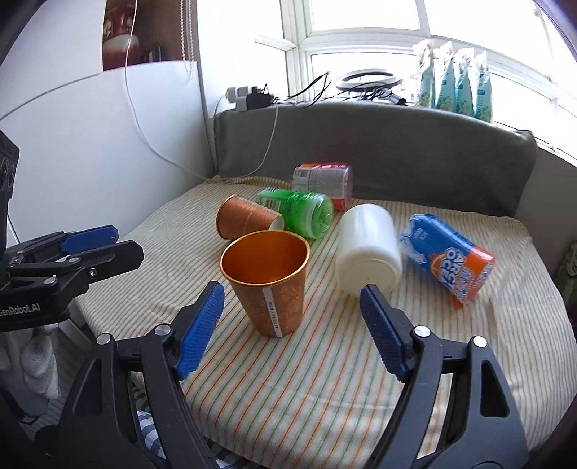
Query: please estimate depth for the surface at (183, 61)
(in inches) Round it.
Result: 18 in
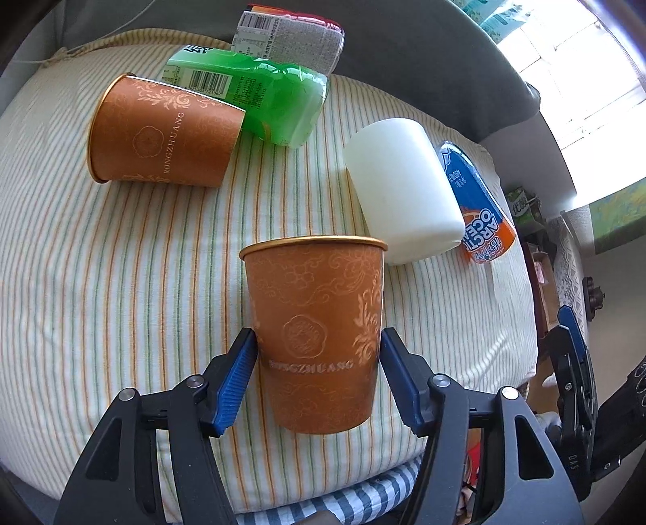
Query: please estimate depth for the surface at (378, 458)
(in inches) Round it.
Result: 6 in
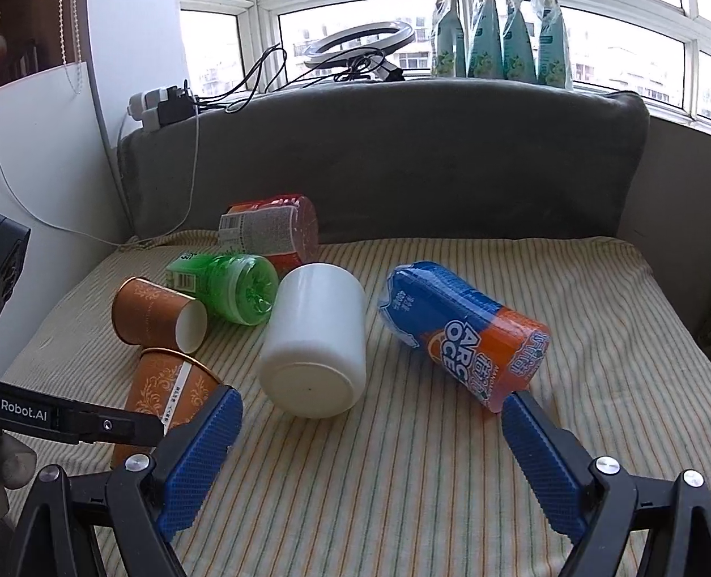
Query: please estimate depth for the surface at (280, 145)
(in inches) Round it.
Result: 17 in
